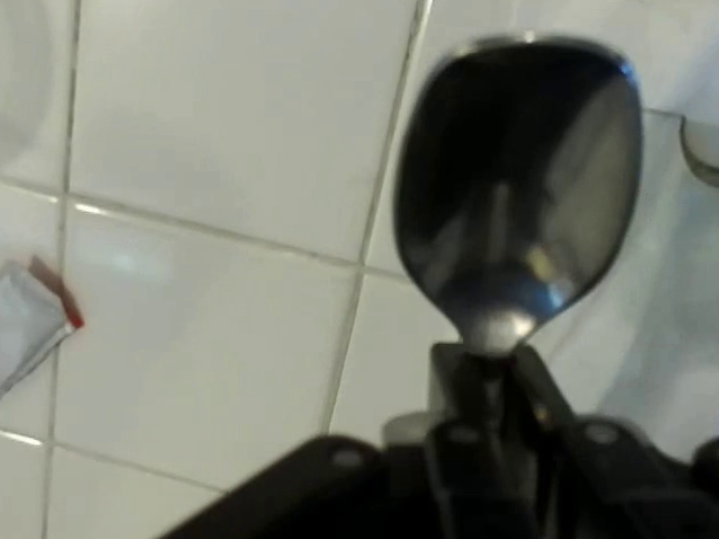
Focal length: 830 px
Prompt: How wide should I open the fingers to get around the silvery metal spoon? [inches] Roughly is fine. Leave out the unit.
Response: 2

